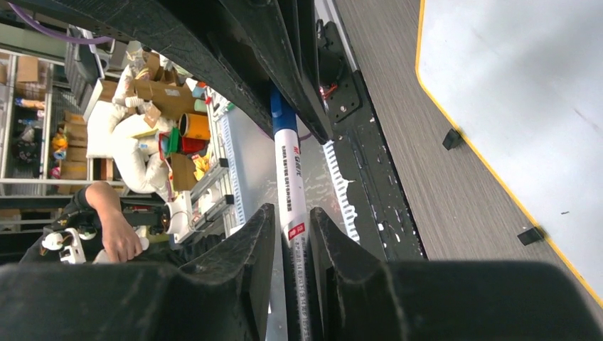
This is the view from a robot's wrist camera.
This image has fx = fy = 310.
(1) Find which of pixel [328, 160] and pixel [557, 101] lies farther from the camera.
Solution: pixel [328, 160]
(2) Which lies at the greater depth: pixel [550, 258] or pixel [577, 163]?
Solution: pixel [550, 258]
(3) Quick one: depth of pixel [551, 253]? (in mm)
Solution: 329 millimeters
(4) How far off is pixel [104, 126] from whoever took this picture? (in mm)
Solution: 3271 millimeters
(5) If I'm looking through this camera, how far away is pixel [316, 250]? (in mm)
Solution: 100 millimeters
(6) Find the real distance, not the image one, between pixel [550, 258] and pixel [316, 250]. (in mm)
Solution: 359 millimeters
